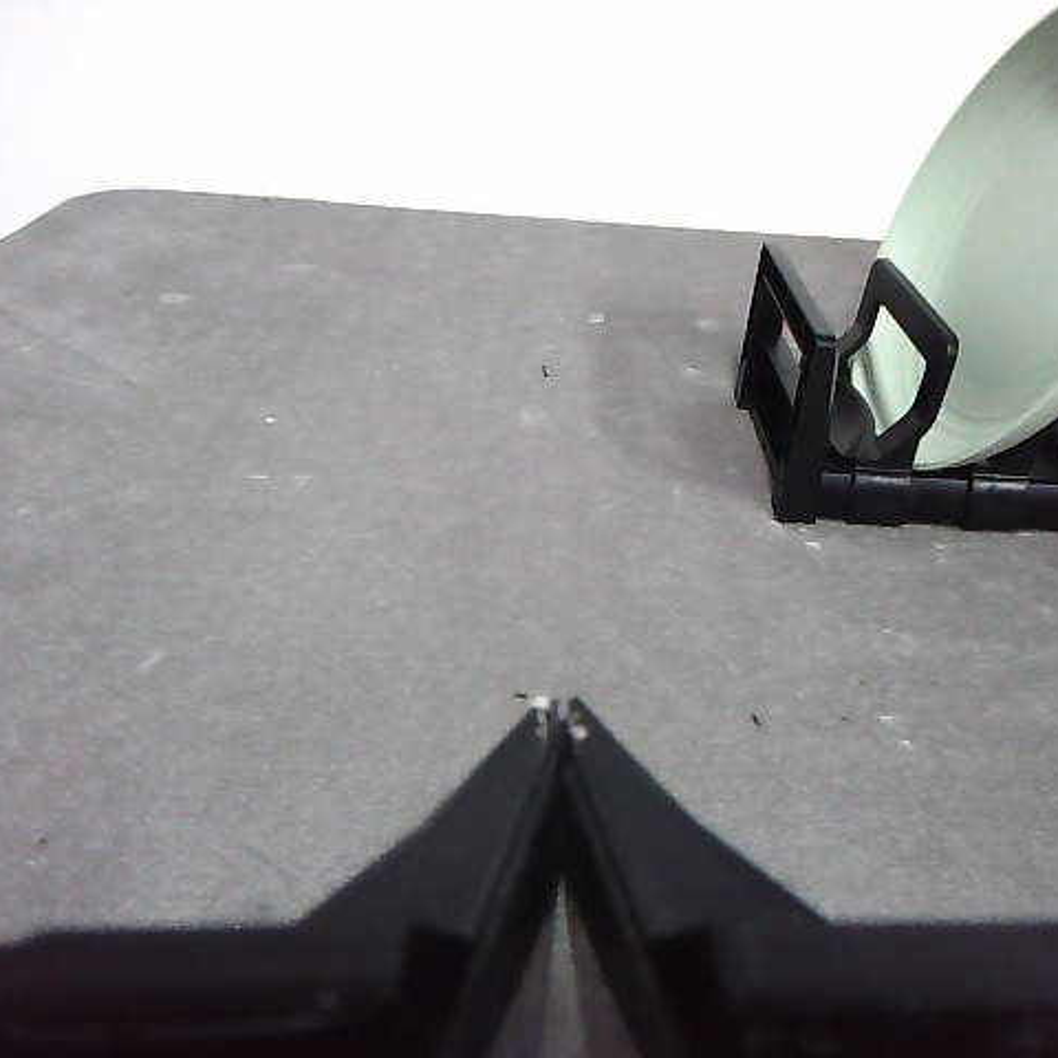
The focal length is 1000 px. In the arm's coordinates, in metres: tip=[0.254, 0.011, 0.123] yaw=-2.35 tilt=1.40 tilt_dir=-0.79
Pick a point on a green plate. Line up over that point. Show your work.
Green plate: at (1043, 232)
Spot straight below the gripper: below the picture
Offset right in the picture: about 0.203 m
Offset up in the picture: about 0.323 m
Picture right, in the arm's axes = (cos(yaw), sin(yaw)) = (cos(-2.35), sin(-2.35)) = (-0.703, -0.711)
Picture up, in the arm's axes = (-sin(yaw), cos(yaw)) = (0.711, -0.703)
Move = offset right * picture right + offset up * picture up = 0.203 * (-0.703, -0.711) + 0.323 * (0.711, -0.703) = (0.087, -0.371) m
Target = tip + move = (0.254, 0.011) + (0.087, -0.371) = (0.341, -0.360) m
Distance to move = sqrt(0.087^2 + (-0.371)^2) = 0.381 m
Lined up before moving (within 0.02 m)? 0.381 >= 0.02, so no
